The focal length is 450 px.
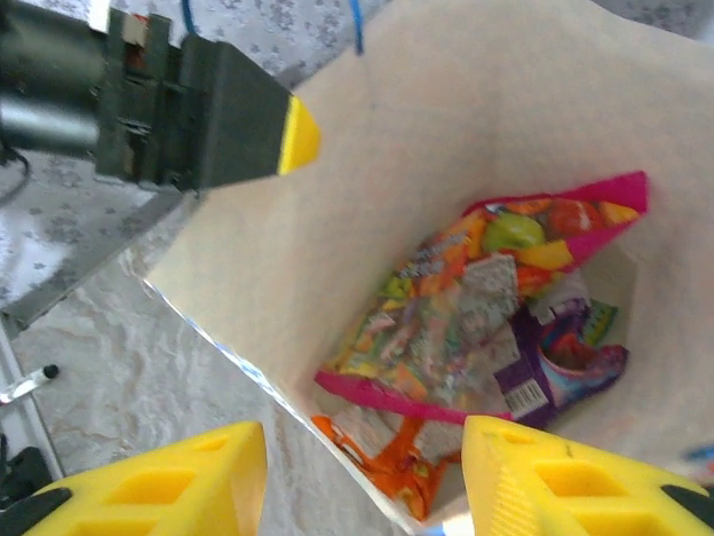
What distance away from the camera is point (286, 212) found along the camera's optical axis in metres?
0.28

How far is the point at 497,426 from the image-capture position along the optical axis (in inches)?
3.32

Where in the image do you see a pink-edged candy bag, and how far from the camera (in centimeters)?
(484, 305), 34.6 centimeters

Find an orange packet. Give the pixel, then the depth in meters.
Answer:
(393, 454), 0.350 meters

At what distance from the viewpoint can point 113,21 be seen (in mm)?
154

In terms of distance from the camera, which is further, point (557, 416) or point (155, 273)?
point (557, 416)

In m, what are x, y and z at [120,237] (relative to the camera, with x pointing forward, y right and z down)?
(0.649, -0.344, -0.044)

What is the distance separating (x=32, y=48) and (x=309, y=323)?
25.3 cm

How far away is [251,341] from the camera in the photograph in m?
0.29

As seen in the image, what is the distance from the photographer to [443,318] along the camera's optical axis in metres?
0.30

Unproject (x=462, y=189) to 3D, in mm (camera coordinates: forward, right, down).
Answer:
(426, 101, -75)

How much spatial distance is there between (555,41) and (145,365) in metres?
0.49

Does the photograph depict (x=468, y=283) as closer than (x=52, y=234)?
Yes

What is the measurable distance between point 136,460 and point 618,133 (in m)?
0.30

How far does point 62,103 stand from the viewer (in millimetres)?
169

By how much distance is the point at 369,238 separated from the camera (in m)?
0.37

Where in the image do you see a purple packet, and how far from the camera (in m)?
(570, 362), 0.317 m

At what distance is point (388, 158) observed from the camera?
338mm

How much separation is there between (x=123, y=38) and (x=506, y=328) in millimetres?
326

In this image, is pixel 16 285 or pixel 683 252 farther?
pixel 16 285
